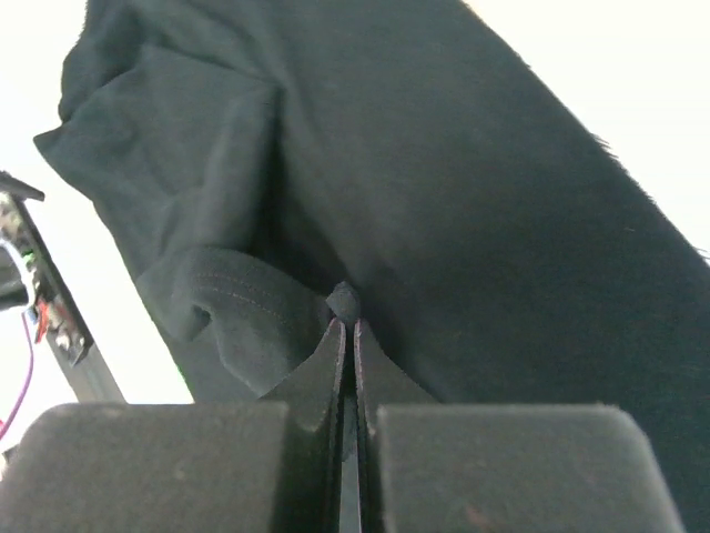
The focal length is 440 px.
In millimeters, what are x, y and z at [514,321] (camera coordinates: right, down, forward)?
(52, 16, 144)

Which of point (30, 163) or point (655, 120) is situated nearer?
point (655, 120)

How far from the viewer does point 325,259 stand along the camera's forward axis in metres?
0.182

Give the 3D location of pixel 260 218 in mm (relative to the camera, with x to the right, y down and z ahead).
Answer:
(-41, -23, 187)

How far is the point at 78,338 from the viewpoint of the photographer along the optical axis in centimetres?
40.5

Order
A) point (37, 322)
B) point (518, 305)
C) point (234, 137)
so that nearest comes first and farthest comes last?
point (518, 305) → point (234, 137) → point (37, 322)

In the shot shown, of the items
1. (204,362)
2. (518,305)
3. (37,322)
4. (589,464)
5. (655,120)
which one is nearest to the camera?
(589,464)

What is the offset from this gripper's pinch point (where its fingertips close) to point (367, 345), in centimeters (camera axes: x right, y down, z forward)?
(0.5, 0.1, -3.2)

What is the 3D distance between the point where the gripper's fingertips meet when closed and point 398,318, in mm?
28

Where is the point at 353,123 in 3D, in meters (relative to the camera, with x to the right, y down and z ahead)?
(-0.001, -0.055, 0.161)

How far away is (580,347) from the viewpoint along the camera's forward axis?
0.436 feet

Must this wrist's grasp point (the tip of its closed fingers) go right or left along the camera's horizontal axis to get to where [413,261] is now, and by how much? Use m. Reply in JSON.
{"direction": "right", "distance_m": 0.023}

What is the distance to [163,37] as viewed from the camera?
20.2 cm

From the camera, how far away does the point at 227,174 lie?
0.594ft

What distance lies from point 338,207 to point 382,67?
0.053m

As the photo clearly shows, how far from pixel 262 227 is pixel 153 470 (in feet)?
0.537

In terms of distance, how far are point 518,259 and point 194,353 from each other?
0.196 m

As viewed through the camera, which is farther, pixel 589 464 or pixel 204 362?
pixel 204 362

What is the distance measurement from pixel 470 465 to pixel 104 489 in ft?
0.086

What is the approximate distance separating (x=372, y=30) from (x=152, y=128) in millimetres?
134

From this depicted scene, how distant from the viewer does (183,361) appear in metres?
0.263

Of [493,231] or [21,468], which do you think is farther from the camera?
[493,231]

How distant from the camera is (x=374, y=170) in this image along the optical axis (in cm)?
16.1

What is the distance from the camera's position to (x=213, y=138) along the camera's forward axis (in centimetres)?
19.3

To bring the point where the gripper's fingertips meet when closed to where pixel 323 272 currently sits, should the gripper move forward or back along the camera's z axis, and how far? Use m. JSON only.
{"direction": "forward", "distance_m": 0.033}

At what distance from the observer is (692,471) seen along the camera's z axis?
0.122 meters

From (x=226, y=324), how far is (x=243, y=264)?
0.073 ft
